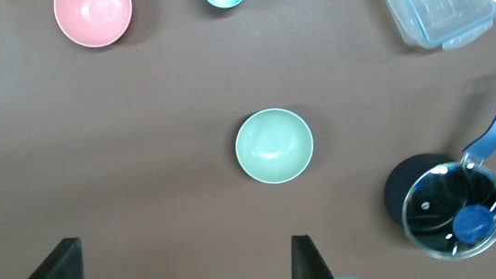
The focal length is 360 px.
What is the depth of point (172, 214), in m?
0.703
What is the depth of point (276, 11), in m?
0.633
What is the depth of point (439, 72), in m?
0.634
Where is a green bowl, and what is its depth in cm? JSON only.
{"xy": [274, 139], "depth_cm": 66.5}
